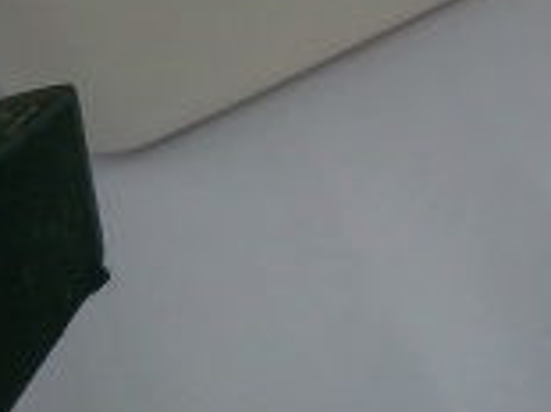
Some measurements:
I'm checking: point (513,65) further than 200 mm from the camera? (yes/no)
Yes
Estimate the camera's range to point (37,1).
Looks like 211 mm.
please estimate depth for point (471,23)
Close to 300 mm.
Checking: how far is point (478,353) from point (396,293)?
Straight line: 32 mm.
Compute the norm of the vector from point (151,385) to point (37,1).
It comes to 118 mm.
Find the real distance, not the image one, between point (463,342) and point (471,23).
133 mm or so.
